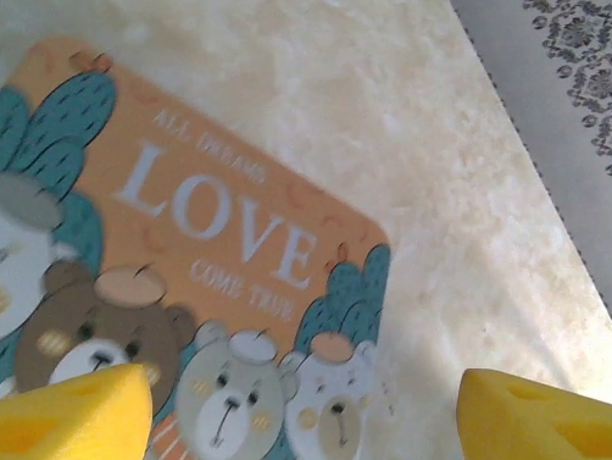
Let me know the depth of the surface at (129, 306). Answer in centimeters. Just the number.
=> 15.8
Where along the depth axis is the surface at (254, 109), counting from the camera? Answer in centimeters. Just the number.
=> 30.3
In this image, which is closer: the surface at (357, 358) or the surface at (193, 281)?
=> surface at (193, 281)
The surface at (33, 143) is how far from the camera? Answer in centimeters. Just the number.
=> 15.2
